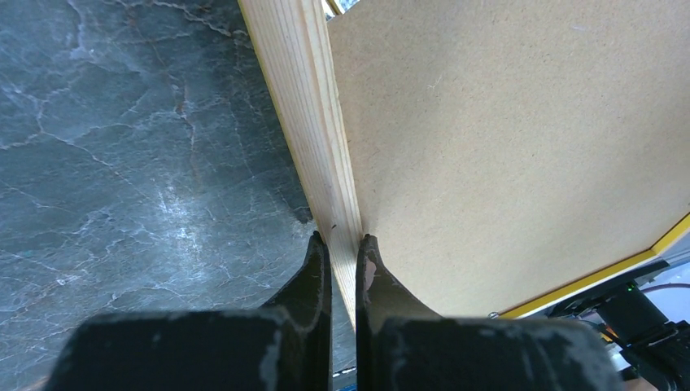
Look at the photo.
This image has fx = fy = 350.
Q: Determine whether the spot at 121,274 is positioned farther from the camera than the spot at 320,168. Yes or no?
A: Yes
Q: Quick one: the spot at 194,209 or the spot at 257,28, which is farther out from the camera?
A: The spot at 194,209
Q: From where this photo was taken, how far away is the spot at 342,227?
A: Roughly 5.0 inches
